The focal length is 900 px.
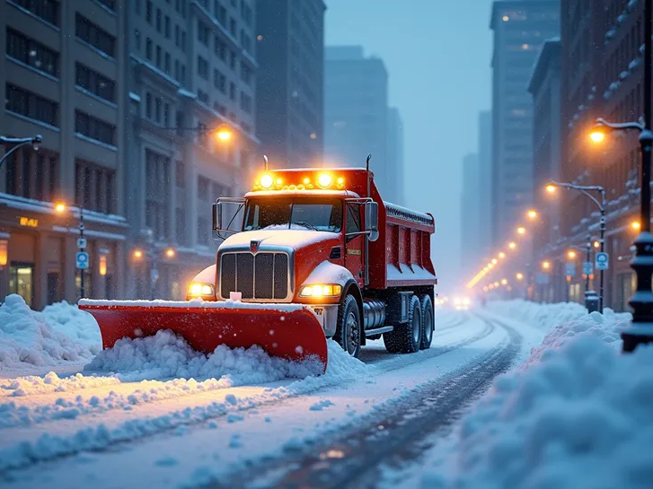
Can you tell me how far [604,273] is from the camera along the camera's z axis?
202 feet

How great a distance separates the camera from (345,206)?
1609 cm

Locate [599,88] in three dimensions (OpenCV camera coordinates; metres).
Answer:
(19.10, -10.93, 62.80)

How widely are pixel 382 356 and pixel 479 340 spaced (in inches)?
320

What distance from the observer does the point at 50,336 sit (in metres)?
18.4

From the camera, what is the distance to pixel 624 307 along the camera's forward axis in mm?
55070

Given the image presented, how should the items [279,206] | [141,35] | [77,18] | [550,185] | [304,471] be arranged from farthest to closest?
1. [141,35]
2. [77,18]
3. [550,185]
4. [279,206]
5. [304,471]

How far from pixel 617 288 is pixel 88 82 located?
114ft

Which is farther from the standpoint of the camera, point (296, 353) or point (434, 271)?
point (434, 271)

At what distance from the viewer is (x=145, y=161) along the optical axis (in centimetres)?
6359

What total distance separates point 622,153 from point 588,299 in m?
21.6

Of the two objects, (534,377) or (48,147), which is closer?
(534,377)

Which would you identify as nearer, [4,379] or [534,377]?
[534,377]

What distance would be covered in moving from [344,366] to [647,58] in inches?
251

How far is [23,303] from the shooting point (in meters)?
18.9

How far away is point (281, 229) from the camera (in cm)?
1562

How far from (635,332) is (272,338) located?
5.39 meters

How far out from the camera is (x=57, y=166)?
4781cm

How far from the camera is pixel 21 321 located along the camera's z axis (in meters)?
18.1

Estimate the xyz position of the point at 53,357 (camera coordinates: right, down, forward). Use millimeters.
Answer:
(-5357, 2220, 17606)

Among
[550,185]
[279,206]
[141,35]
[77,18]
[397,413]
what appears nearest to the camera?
[397,413]

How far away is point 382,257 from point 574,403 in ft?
36.3

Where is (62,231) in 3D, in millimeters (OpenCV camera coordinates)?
(-14038, -716, 47712)
